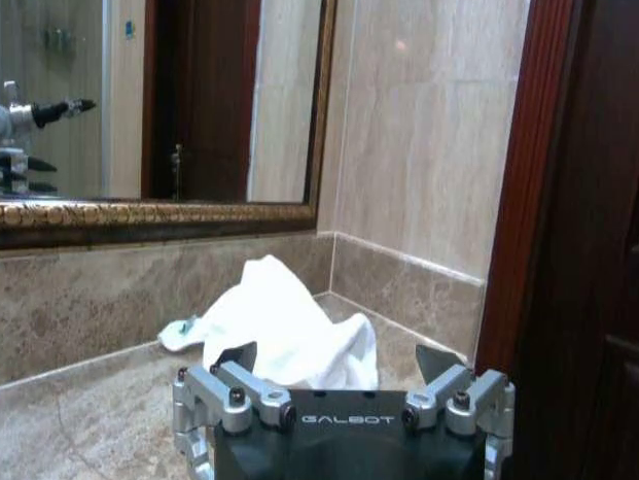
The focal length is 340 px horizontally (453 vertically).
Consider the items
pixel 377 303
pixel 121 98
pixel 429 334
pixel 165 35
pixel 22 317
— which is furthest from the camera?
pixel 121 98

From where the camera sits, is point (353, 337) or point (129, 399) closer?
point (129, 399)

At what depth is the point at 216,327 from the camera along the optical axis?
52.2 cm

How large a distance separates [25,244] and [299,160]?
2.160 feet

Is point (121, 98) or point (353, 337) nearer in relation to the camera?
point (353, 337)

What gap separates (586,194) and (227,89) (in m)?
1.149

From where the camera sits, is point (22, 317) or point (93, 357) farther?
point (93, 357)

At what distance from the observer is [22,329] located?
41.2 cm

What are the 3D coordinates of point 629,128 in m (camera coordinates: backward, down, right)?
(-0.586, -0.148, 0.548)

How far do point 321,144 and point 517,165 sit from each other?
39.5cm

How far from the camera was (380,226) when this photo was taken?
801 mm

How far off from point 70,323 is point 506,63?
2.580 ft

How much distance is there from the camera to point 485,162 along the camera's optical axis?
651mm

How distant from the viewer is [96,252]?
461 millimetres

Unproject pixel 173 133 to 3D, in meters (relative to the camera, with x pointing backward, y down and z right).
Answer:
(-1.541, -0.368, -0.673)

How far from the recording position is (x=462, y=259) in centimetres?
67.7

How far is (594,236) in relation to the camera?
619 mm

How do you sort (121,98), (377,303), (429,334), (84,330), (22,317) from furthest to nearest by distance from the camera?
1. (121,98)
2. (377,303)
3. (429,334)
4. (84,330)
5. (22,317)

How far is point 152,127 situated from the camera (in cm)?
148.0

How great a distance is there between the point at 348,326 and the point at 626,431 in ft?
1.760

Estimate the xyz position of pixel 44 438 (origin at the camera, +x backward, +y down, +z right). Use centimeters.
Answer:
(-35.4, 15.8, -29.3)

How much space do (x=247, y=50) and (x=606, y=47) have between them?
91.3cm

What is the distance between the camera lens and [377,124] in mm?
803
